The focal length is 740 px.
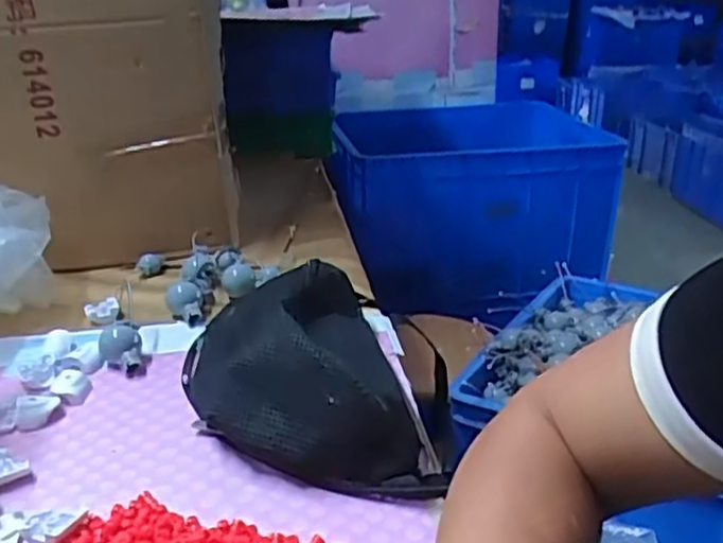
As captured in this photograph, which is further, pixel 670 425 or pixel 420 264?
pixel 420 264

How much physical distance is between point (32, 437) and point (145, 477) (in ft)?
0.395

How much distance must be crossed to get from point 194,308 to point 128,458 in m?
0.234

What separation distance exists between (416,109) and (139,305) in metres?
1.932

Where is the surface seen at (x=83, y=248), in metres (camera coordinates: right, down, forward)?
(-0.391, -0.032, 1.037)

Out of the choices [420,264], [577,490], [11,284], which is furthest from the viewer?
[420,264]

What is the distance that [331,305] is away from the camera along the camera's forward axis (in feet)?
2.058

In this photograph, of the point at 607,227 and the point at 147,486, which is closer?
the point at 147,486

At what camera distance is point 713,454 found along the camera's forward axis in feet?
0.978

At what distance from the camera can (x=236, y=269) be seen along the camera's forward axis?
2.713ft

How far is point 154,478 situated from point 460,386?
1.641ft

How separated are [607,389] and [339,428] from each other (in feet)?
0.658

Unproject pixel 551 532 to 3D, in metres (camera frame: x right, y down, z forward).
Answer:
(0.081, 0.112, 0.315)

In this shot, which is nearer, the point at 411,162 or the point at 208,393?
the point at 208,393

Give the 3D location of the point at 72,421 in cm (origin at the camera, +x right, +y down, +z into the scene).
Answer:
(-23.7, 12.3, 60.4)

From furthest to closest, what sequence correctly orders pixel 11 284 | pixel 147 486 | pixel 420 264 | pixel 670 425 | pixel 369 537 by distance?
pixel 420 264
pixel 11 284
pixel 147 486
pixel 369 537
pixel 670 425

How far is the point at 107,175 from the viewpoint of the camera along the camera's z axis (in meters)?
0.908

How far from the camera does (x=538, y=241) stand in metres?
1.718

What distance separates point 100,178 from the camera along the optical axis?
2.990 feet

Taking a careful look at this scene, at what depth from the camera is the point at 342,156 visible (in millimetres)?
1520

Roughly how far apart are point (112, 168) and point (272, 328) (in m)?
0.450

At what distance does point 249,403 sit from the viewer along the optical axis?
51.7 cm

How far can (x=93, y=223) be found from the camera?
989 mm
